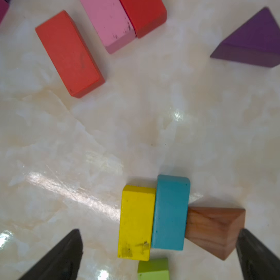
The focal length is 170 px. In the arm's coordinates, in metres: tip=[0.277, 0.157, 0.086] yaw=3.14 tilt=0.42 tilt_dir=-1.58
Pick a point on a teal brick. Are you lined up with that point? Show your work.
Teal brick: at (170, 211)
Spot straight below the gripper: (160, 198)
Offset right in the picture ≈ 0.010 m
Offset up in the picture ≈ -0.012 m
Picture right, in the arm's axes = (cos(yaw), sin(yaw)) = (cos(3.14), sin(3.14)) = (-1.000, 0.002)
Picture up, in the arm's axes = (-sin(yaw), cos(yaw)) = (-0.002, -1.000)
Move = offset right * picture right + offset up * picture up = 0.010 * (-1.000, 0.002) + (-0.012) * (-0.002, -1.000) = (-0.010, 0.012) m
Goal = tip + move = (0.277, 0.157) + (-0.010, 0.012) = (0.267, 0.169) m
Distance to move = sqrt((-0.010)^2 + 0.012^2) = 0.016 m
Lined up (within 0.02 m)? 0.016 < 0.02, so yes
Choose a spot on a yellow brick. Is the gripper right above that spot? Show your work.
Yellow brick: at (136, 223)
Spot straight below the gripper: (160, 198)
Offset right in the picture ≈ -0.021 m
Offset up in the picture ≈ -0.022 m
Picture right, in the arm's axes = (cos(yaw), sin(yaw)) = (cos(3.14), sin(3.14)) = (-1.000, 0.002)
Picture up, in the arm's axes = (-sin(yaw), cos(yaw)) = (-0.002, -1.000)
Move = offset right * picture right + offset up * picture up = -0.021 * (-1.000, 0.002) + (-0.022) * (-0.002, -1.000) = (0.021, 0.022) m
Goal = tip + move = (0.277, 0.157) + (0.021, 0.022) = (0.298, 0.179) m
Distance to move = sqrt(0.021^2 + 0.022^2) = 0.030 m
Lined up (within 0.02 m)? 0.030 >= 0.02, so no
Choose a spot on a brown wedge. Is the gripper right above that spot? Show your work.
Brown wedge: at (215, 229)
Spot straight below the gripper: (160, 198)
Offset right in the picture ≈ 0.051 m
Offset up in the picture ≈ -0.027 m
Picture right, in the arm's axes = (cos(yaw), sin(yaw)) = (cos(3.14), sin(3.14)) = (-1.000, 0.002)
Picture up, in the arm's axes = (-sin(yaw), cos(yaw)) = (-0.002, -1.000)
Move = offset right * picture right + offset up * picture up = 0.051 * (-1.000, 0.002) + (-0.027) * (-0.002, -1.000) = (-0.051, 0.027) m
Goal = tip + move = (0.277, 0.157) + (-0.051, 0.027) = (0.226, 0.184) m
Distance to move = sqrt((-0.051)^2 + 0.027^2) = 0.058 m
Lined up (within 0.02 m)? 0.058 >= 0.02, so no
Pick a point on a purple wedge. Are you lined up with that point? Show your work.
Purple wedge: at (258, 39)
Spot straight below the gripper: (160, 198)
Offset right in the picture ≈ 0.075 m
Offset up in the picture ≈ 0.123 m
Picture right, in the arm's axes = (cos(yaw), sin(yaw)) = (cos(3.14), sin(3.14)) = (-1.000, 0.002)
Picture up, in the arm's axes = (-sin(yaw), cos(yaw)) = (-0.002, -1.000)
Move = offset right * picture right + offset up * picture up = 0.075 * (-1.000, 0.002) + 0.123 * (-0.002, -1.000) = (-0.075, -0.123) m
Goal = tip + move = (0.277, 0.157) + (-0.075, -0.123) = (0.202, 0.034) m
Distance to move = sqrt((-0.075)^2 + (-0.123)^2) = 0.144 m
Lined up (within 0.02 m)? 0.144 >= 0.02, so no
